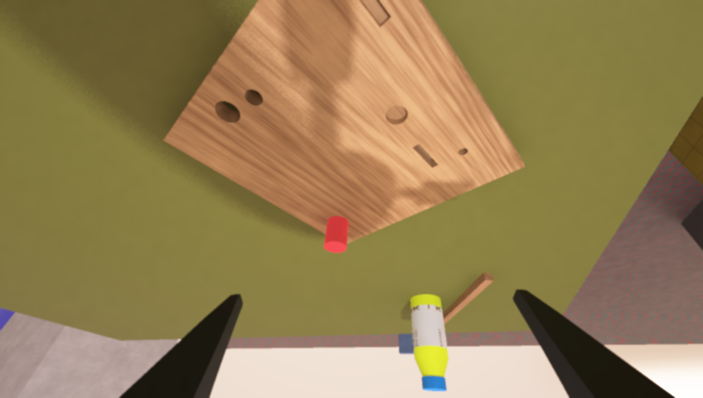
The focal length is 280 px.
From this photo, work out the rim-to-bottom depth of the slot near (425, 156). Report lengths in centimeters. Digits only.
0.9
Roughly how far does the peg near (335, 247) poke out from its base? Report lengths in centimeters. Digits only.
2.6
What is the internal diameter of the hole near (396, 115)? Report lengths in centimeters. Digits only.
1.3
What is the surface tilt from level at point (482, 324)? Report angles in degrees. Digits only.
0
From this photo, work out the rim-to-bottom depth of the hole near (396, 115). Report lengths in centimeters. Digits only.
0.5
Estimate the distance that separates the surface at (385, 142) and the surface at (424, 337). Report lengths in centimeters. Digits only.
30.5
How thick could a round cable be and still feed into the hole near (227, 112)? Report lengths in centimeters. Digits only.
1.5
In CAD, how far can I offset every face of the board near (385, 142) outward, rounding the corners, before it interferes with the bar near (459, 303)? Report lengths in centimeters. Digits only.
16.8
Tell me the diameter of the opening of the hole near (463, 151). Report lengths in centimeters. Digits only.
0.6
